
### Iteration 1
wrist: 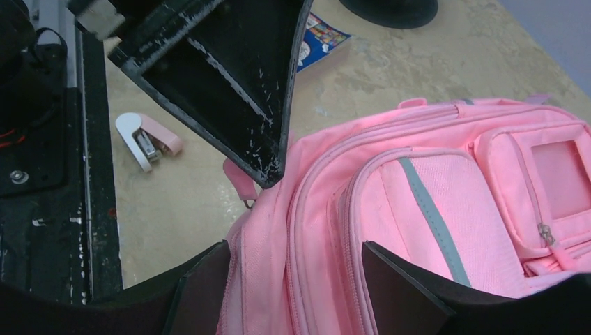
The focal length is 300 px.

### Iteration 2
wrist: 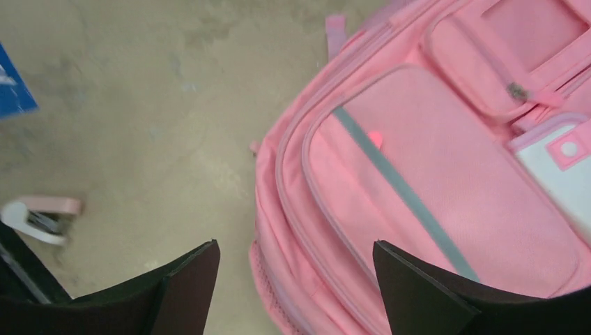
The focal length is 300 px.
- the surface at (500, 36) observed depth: 10.6 inches
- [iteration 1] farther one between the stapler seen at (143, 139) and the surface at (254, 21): the stapler seen at (143, 139)
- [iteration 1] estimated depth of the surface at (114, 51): 3.6 inches
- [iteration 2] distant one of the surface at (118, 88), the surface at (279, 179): the surface at (118, 88)
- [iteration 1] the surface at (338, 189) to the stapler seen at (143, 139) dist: 8.9 inches
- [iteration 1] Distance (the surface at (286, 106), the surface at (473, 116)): 7.5 inches
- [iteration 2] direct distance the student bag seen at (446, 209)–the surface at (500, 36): 6.8 inches
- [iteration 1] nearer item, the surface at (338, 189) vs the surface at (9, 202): the surface at (338, 189)
